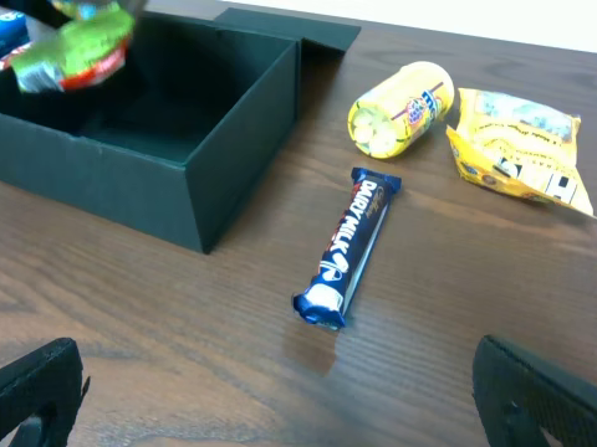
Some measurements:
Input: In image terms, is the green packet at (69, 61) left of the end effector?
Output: yes
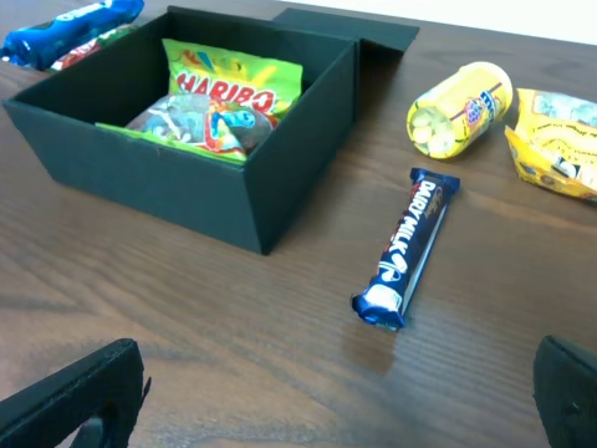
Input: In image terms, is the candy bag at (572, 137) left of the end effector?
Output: no
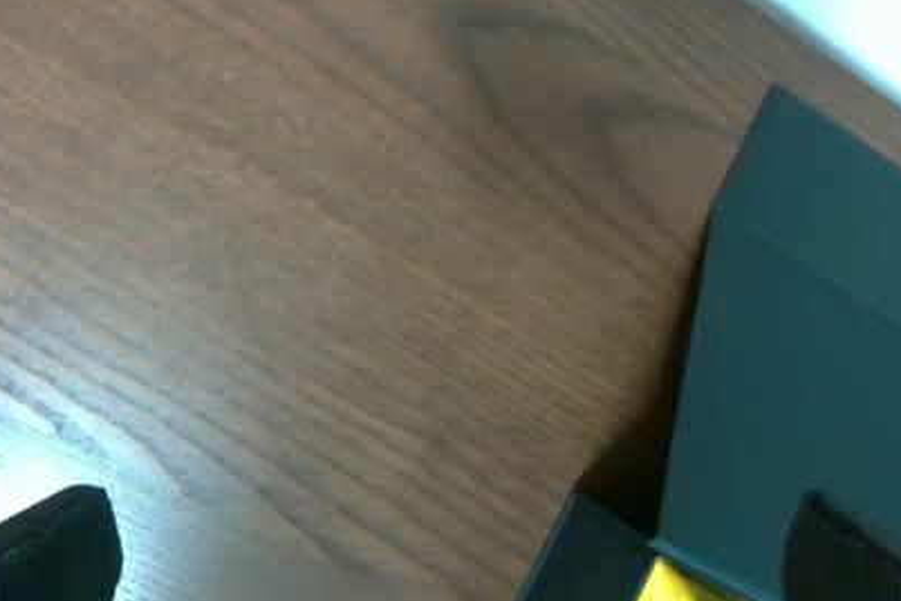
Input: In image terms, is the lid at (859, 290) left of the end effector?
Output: no
